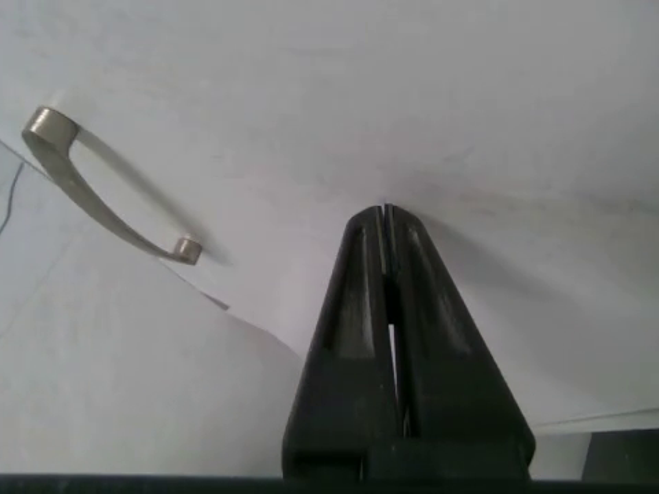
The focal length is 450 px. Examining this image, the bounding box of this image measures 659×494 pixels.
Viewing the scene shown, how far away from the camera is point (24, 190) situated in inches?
48.27

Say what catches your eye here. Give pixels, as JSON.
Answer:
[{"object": "handle", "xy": [85, 196]}]

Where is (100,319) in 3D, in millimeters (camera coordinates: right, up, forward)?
(-515, -162, 1048)

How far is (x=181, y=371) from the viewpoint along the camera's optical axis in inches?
38.14

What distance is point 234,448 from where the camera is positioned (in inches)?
35.30

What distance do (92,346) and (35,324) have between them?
16.8 cm

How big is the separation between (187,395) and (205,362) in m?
0.07

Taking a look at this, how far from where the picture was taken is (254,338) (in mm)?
962

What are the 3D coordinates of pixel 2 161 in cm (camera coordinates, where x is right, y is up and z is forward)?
(-89.2, 23.5, 127.7)

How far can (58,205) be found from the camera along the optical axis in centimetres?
118.5

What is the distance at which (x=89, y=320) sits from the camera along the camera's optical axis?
105.2 cm

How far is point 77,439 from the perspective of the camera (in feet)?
3.18

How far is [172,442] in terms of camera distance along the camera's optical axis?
92.6 cm

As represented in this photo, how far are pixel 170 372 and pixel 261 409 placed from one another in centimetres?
21.7

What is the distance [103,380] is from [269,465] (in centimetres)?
41.2
